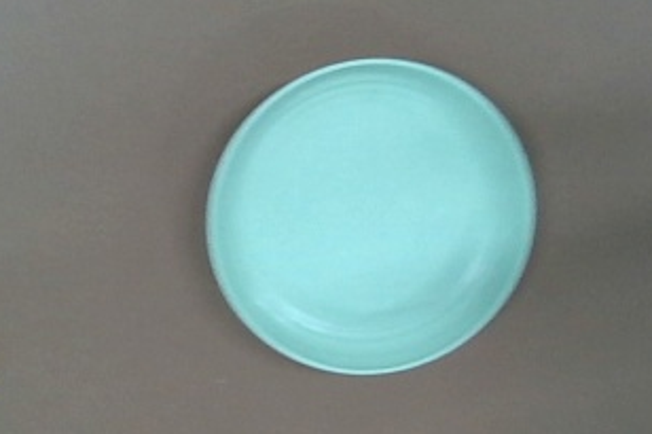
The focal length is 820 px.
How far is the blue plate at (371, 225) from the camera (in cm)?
50.3
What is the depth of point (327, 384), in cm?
56.3
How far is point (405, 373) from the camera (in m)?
0.562
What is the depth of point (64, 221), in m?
0.522
